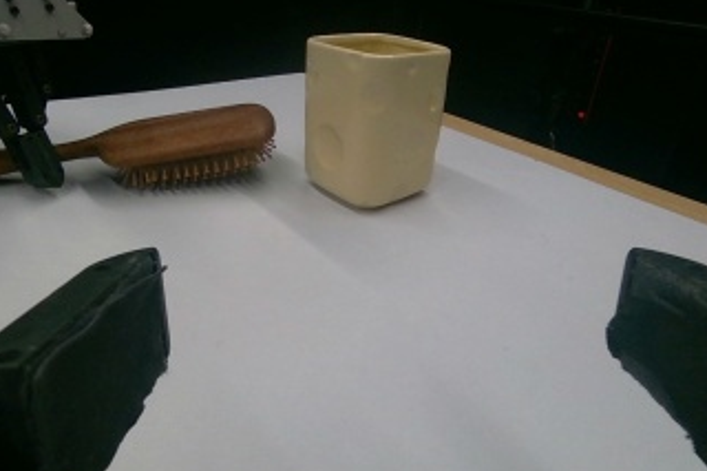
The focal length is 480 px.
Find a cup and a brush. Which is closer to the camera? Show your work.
Cup: at (376, 120), depth ≈ 31.2 cm
Brush: at (180, 135), depth ≈ 35.5 cm
Comparison: 31.2 < 35.5
Closer: cup
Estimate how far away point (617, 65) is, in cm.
175.6
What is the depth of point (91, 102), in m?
0.532
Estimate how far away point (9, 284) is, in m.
0.256
